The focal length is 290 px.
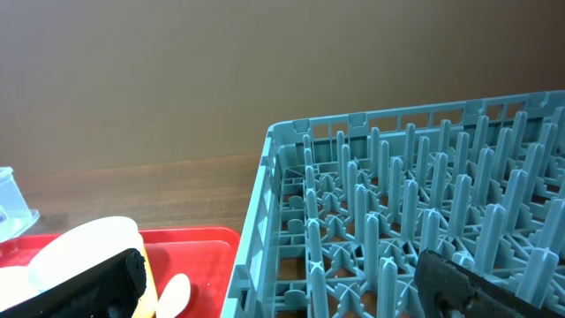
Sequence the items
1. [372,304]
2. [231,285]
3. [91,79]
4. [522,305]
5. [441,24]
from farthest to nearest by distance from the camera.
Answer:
[91,79]
[441,24]
[372,304]
[231,285]
[522,305]

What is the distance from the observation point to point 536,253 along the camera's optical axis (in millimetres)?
204

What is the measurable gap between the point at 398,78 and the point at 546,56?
0.263 m

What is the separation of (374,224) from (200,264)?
22.3 centimetres

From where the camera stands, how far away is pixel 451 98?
1.867ft

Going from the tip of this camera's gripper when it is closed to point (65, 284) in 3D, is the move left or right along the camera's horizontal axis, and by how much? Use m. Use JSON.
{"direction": "left", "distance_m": 0.050}

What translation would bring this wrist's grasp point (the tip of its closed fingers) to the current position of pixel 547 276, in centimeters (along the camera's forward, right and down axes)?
(10.9, 19.2, 5.0)

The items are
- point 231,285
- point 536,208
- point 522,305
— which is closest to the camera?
point 522,305

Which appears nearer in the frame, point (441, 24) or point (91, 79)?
point (441, 24)

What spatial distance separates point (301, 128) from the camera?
506 mm

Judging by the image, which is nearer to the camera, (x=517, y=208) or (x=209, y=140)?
(x=517, y=208)

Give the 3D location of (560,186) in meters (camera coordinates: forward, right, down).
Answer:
(0.381, 0.376, 0.038)

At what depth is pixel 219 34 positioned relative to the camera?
0.548 metres

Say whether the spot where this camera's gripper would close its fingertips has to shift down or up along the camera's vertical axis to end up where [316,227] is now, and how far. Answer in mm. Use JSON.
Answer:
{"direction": "down", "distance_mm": 29}

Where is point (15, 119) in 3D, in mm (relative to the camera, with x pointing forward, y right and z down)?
(658, -613, -89)

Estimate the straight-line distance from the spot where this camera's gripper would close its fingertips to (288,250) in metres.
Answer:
0.269

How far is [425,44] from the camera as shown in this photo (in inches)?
20.92

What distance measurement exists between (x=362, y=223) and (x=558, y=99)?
39.6 cm

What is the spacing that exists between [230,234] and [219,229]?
2.0 centimetres

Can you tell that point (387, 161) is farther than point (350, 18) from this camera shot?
No

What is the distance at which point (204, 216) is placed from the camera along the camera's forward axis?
459 millimetres

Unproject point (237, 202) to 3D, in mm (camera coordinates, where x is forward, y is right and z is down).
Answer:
(483, -72, 75)

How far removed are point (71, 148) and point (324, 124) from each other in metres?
0.601

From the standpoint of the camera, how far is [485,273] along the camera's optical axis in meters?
0.275

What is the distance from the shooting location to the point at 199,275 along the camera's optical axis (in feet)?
1.133

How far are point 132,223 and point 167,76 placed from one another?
330 millimetres

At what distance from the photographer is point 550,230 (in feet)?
0.826
